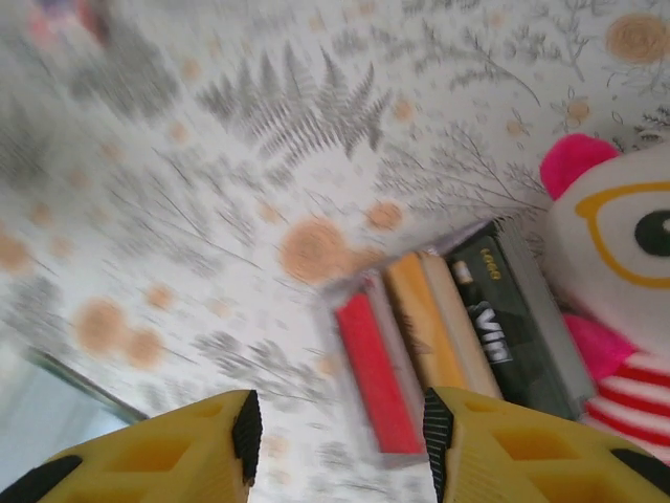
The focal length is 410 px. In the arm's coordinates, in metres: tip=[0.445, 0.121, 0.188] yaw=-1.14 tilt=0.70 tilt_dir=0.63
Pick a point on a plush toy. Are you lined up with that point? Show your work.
Plush toy: at (618, 262)
Going straight down, the gripper lands at: (381, 377)
Offset right in the image: about 0.112 m
Offset up in the image: about 0.049 m
Image right, in the arm's axes = (cos(yaw), sin(yaw)) = (cos(-1.14), sin(-1.14)) = (0.418, -0.909)
Image up, in the arm's axes = (-sin(yaw), cos(yaw)) = (0.909, 0.418)
Move = offset right * image right + offset up * image up = 0.112 * (0.418, -0.909) + 0.049 * (0.909, 0.418) = (0.091, -0.081) m
New position = tip + move = (0.445, 0.121) + (0.091, -0.081) = (0.536, 0.040) m
Distance to move = sqrt(0.091^2 + (-0.081)^2) = 0.122 m
Lined up (within 0.02 m)? 0.122 >= 0.02, so no
